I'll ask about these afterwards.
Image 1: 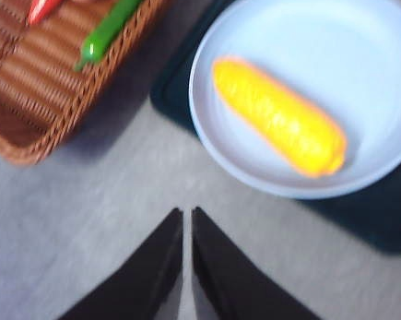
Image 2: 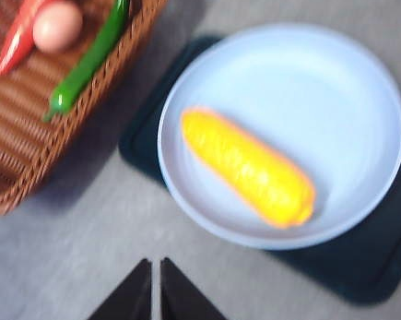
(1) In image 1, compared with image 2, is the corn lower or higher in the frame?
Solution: higher
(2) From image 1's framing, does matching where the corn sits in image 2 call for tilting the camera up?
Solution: yes
